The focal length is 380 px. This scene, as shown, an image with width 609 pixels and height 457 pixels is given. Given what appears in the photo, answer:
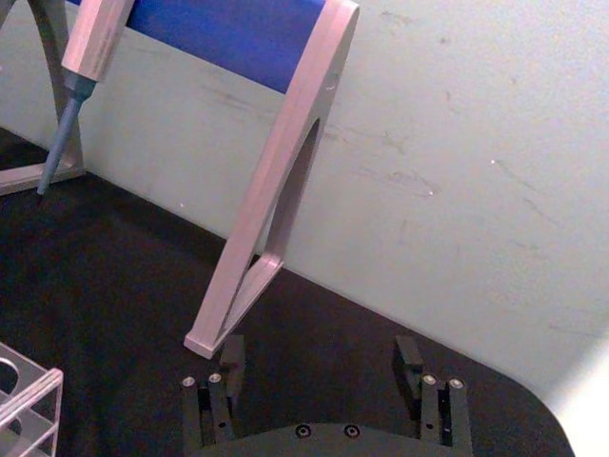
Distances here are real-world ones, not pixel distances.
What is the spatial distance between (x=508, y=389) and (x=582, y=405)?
0.090 meters

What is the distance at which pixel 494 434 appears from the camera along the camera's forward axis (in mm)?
333

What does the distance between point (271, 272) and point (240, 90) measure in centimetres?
19.9

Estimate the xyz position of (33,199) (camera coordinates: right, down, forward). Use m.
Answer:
(-0.283, -0.031, 0.392)

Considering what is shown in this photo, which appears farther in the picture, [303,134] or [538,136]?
[538,136]

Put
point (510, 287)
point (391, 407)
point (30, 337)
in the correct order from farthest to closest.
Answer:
1. point (510, 287)
2. point (391, 407)
3. point (30, 337)

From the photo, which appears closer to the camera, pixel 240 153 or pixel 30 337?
pixel 30 337

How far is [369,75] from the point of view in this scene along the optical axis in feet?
1.188

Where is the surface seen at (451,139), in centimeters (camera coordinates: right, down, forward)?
(14.4, -8.6, 36.0)

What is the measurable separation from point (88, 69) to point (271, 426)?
0.284 m

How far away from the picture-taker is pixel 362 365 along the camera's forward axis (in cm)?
35.1

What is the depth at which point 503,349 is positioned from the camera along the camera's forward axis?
16.19 inches

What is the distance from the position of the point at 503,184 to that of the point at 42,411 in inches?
15.52

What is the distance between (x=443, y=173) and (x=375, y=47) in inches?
5.47

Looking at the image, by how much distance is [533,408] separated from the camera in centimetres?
38.1

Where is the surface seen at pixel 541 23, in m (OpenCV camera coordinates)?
(0.203, -0.174, 0.314)

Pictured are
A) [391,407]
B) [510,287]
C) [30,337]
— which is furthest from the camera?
[510,287]

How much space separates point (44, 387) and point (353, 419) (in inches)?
8.62

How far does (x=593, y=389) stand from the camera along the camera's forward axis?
0.398 meters

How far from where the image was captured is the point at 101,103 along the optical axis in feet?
1.487

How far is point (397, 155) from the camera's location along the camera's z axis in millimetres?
378

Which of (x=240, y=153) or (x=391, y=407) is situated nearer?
(x=391, y=407)

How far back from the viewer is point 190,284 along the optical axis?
36.5 cm
